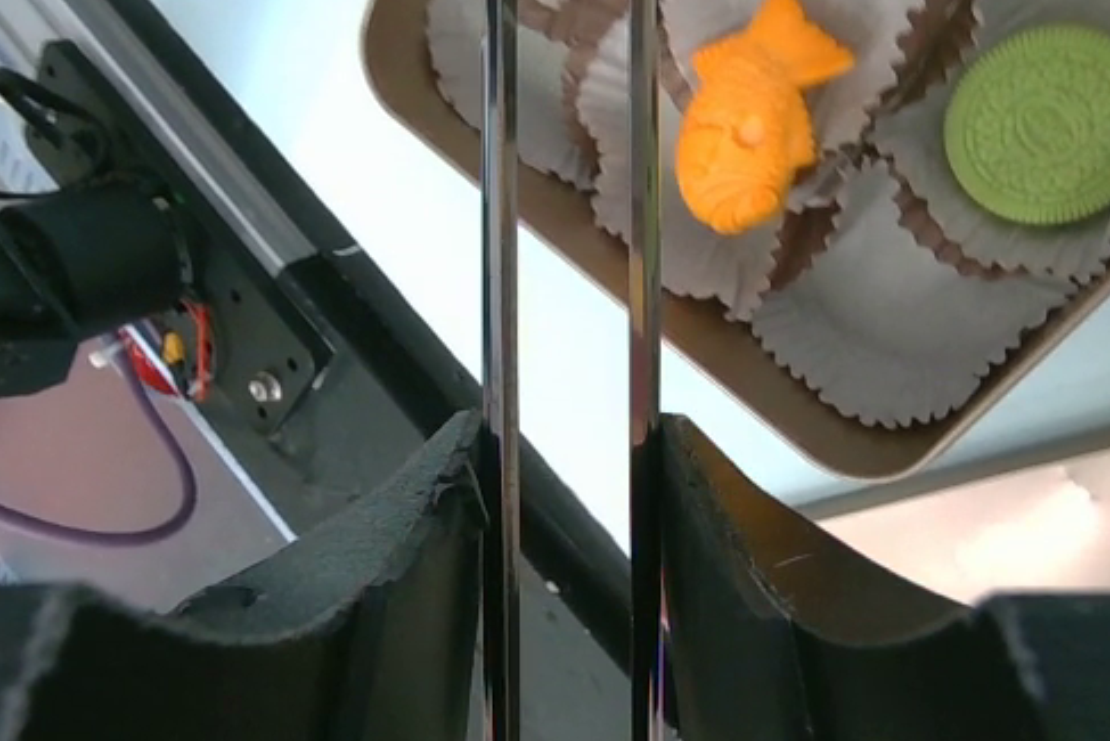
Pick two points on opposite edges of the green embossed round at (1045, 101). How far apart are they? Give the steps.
True size ~ 4.3 cm
Edge pixels: (1028, 31), (1075, 219)
Size in pixels = sqrt((1075 - 1028)**2 + (219 - 31)**2) = 194 px
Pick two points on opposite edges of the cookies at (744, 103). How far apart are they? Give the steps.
True size ~ 3.2 cm
Edge pixels: (696, 84), (812, 130)
Size in pixels = sqrt((812 - 696)**2 + (130 - 84)**2) = 125 px
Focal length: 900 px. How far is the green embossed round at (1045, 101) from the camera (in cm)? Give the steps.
Depth = focal length * true size / size in pixels = 900 * 4.3 / 194 = 19.9 cm
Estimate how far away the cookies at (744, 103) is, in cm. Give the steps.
Depth = focal length * true size / size in pixels = 900 * 3.2 / 125 = 23.0 cm
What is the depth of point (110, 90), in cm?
39.7
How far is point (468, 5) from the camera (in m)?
0.260
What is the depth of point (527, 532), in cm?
36.1
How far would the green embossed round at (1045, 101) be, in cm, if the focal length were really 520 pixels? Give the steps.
Depth = focal length * true size / size in pixels = 520 * 4.3 / 194 = 11.5 cm
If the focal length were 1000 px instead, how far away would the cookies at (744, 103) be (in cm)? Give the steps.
Depth = focal length * true size / size in pixels = 1000 * 3.2 / 125 = 25.6 cm
